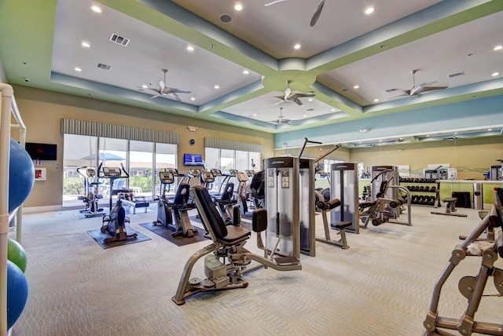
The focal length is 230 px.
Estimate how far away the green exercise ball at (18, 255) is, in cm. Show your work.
Endpoints: (8, 238), (24, 272)
Actual size ≈ 30.7 cm
Apparent size = √((24 - 8)² + (272 - 238)²) = 38 px
Distance from the camera = focal length · actual size / apparent size = 230 · 30.7 / 38 = 185.8 cm
